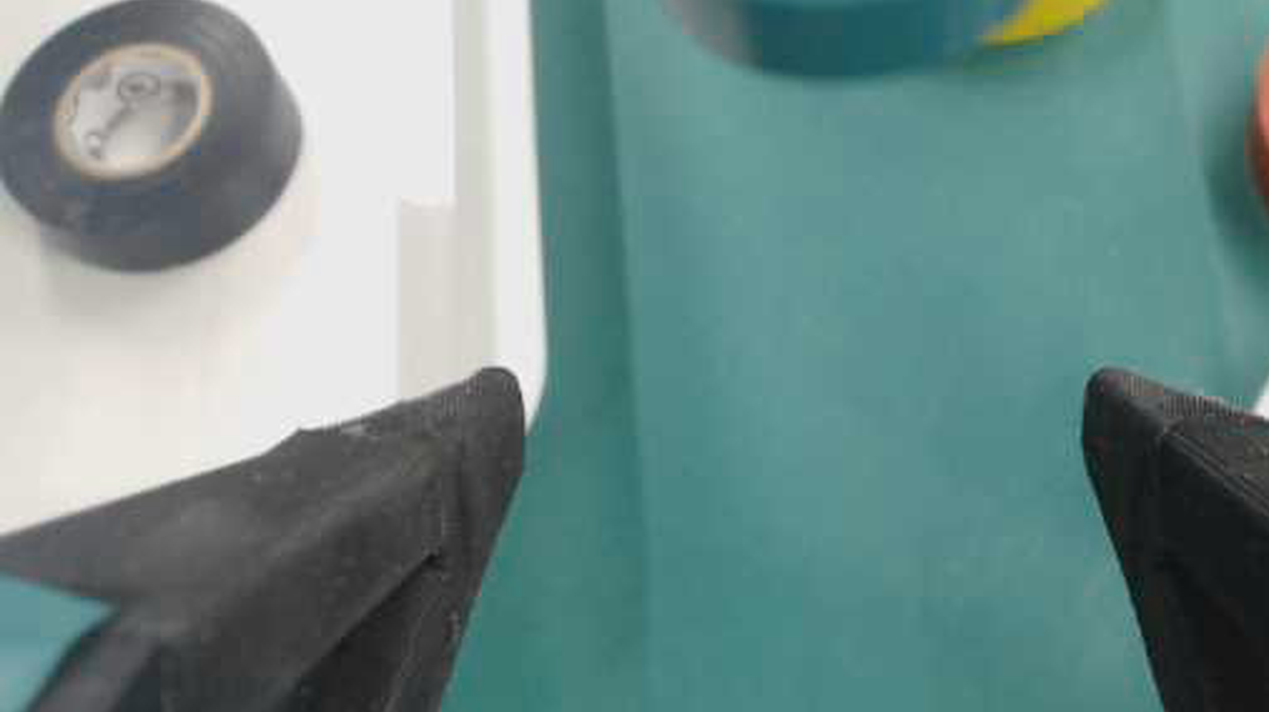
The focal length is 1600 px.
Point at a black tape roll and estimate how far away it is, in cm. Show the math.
Position in the image: (154, 119)
Edge pixels: (52, 232), (252, 32)
Size in pixels = sqrt((252 - 52)**2 + (232 - 32)**2) = 283 px
Actual size ~ 6.5 cm
Depth = focal length * actual size / size in pixels = 1600 * 6.5 / 283 = 36.7 cm
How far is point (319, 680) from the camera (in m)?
0.14
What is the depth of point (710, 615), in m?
0.33
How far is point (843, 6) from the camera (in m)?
0.23
